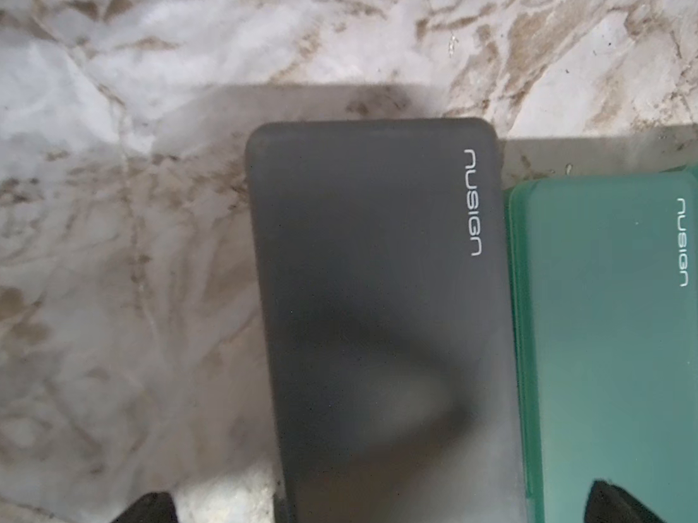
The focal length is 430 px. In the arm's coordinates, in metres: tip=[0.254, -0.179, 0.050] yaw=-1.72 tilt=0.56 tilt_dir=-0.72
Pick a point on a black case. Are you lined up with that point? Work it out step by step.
Black case: at (374, 302)
Where the gripper would land: (368, 484)
Offset right in the image ≈ 0.001 m
Offset up in the image ≈ 0.042 m
Image right, in the arm's axes = (cos(yaw), sin(yaw)) = (cos(-1.72), sin(-1.72)) = (-0.149, -0.989)
Image up, in the arm's axes = (-sin(yaw), cos(yaw)) = (0.989, -0.149)
Move = offset right × image right + offset up × image up = 0.001 × (-0.149, -0.989) + 0.042 × (0.989, -0.149) = (0.041, -0.007) m
Target = tip + move = (0.254, -0.179) + (0.041, -0.007) = (0.295, -0.186) m
Distance to move = √(0.041² + (-0.007)²) = 0.042 m
Lined up (within 0.02 m)? 0.042 ≥ 0.02, so no
